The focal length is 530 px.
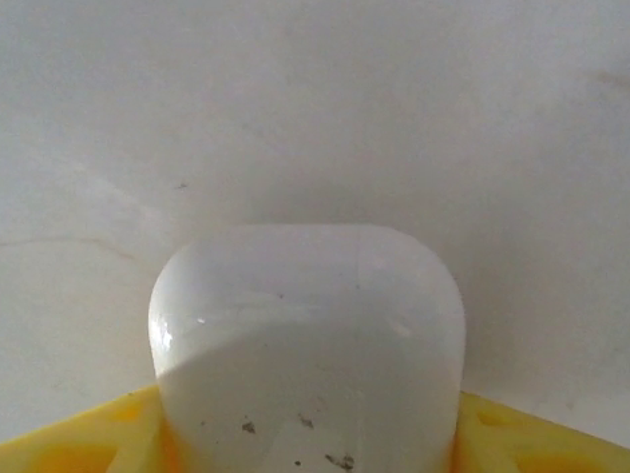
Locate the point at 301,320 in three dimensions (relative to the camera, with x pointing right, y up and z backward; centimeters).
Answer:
(-0.2, -1.1, -6.6)

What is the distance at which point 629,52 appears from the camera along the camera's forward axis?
0.259 ft

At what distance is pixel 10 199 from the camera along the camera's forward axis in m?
0.095

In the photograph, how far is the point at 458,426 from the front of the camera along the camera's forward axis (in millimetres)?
81

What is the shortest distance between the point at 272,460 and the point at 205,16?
0.067m

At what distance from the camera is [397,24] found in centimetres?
8.0

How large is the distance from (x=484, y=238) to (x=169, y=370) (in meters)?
0.056

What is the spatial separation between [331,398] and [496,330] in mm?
42

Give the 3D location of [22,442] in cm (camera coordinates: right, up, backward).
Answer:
(-4.0, -2.8, -7.1)

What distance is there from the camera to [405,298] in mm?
67

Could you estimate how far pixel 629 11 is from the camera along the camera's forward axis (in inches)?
3.03

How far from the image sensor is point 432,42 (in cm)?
8.0

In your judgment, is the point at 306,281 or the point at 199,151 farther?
the point at 199,151

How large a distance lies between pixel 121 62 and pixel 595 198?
8.1cm

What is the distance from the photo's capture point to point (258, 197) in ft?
0.299

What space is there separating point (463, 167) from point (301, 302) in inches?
1.51

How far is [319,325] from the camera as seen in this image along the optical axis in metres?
0.066

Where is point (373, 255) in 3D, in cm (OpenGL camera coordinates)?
(0.8, -0.3, -6.9)

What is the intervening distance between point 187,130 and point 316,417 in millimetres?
51

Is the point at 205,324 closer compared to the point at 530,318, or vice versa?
the point at 205,324
